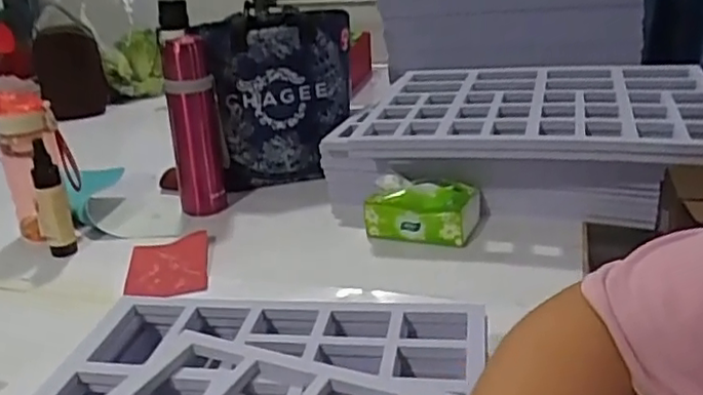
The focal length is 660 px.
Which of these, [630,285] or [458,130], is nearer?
[630,285]

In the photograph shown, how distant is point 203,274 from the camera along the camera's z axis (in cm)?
79.8

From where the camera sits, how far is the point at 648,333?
0.33 metres

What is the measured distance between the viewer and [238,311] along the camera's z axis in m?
0.61

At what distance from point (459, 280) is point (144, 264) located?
1.248ft

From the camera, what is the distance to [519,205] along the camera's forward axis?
0.85 m

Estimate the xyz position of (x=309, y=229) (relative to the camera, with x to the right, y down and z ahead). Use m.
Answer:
(-0.056, 0.043, 0.886)

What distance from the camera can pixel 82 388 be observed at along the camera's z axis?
21.10 inches

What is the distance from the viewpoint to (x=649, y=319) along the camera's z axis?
33.4cm

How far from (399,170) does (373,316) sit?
0.30 metres

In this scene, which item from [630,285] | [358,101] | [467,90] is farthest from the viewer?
[358,101]

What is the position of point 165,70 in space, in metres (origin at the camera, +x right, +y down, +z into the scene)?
(-0.283, -0.194, 1.007)

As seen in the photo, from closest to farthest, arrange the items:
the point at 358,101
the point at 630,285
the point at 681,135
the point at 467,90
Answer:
1. the point at 630,285
2. the point at 681,135
3. the point at 467,90
4. the point at 358,101

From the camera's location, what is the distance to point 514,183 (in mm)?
841

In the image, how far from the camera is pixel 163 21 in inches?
61.67

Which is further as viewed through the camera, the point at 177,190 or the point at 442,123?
the point at 177,190

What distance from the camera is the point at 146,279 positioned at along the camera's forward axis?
31.06 inches

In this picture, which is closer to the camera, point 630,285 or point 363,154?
point 630,285

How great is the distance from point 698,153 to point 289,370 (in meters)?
0.50

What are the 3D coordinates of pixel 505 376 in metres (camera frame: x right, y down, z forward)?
(0.079, 0.092, 0.344)

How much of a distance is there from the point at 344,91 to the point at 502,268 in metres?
0.38

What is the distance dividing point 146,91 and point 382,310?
4.180 ft

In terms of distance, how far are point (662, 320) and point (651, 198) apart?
500 millimetres
